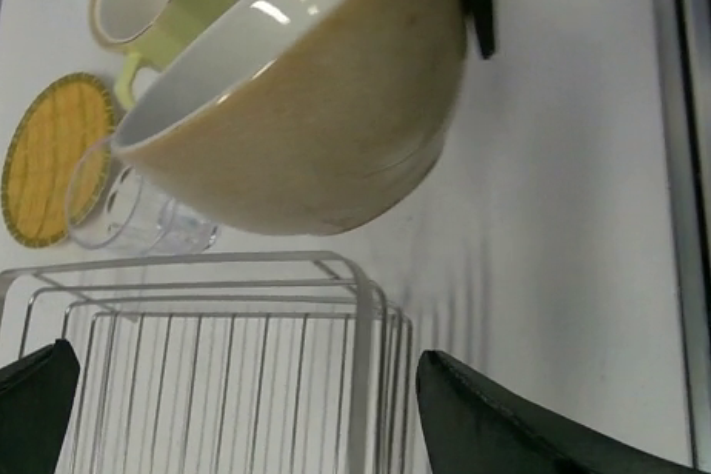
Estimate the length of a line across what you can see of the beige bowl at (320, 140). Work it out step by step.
True size: about 9.1 cm
Opposite edges: (164, 188), (464, 31)
Size in pixels = sqrt((464 - 164)^2 + (188 - 31)^2) = 339 px
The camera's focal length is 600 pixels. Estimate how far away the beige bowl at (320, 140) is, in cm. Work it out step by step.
Depth = focal length * true size / size in pixels = 600 * 9.1 / 339 = 16.1 cm
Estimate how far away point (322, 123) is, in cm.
14.6
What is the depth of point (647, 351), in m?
0.29
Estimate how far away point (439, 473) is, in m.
0.13
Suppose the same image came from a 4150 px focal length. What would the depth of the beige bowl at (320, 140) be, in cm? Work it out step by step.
Depth = focal length * true size / size in pixels = 4150 * 9.1 / 339 = 111.4 cm
